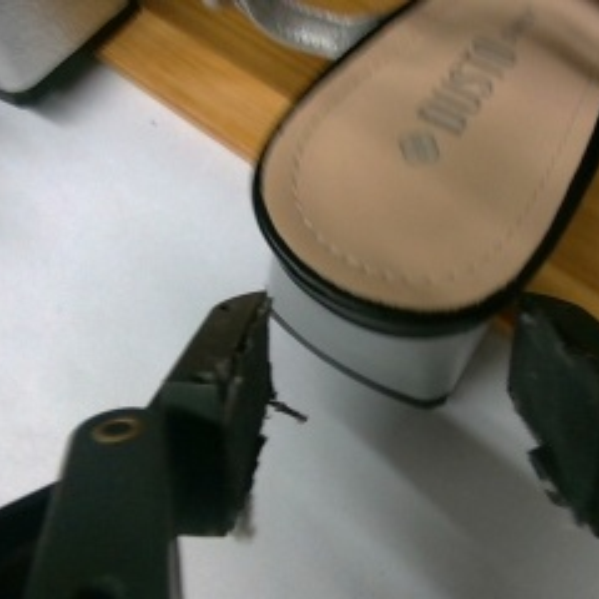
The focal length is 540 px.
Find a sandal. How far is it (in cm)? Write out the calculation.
Position in the image: (438, 143)
Opposite edges: (321, 76), (567, 221)
Span in the image = sqrt((567 - 321)^2 + (221 - 76)^2) = 286 px
Real span: about 5.3 cm
Distance from the camera = focal length * real span / span in the image = 540 * 5.3 / 286 = 10.0 cm
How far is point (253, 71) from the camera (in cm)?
16.2
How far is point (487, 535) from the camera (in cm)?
12.9
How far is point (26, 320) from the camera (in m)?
0.150
